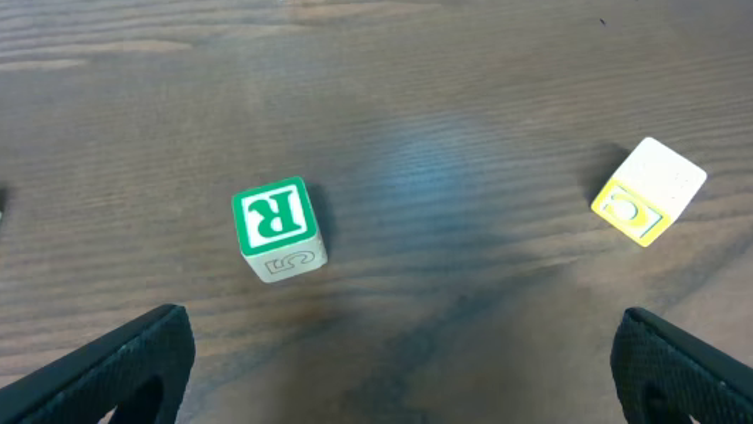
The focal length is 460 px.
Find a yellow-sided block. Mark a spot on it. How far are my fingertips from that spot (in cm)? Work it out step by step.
Where the fingertips would meet: pixel (394, 332), depth ≈ 9.5 cm
Yellow-sided block: pixel (637, 217), depth ≈ 19.8 cm
Ahead = object depth − fingertip depth = 19.8 − 9.5 = 10.3 cm
Right of the fingertips ≈ 10.4 cm
Down from the fingertips ≈ -1.3 cm
Total distance = √(ahead² + right² + down²) = √(10.3² + 10.4² + (-1.3)²) = 14.7 cm
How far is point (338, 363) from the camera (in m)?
0.182
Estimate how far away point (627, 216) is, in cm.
20.2
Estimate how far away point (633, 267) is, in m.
0.203
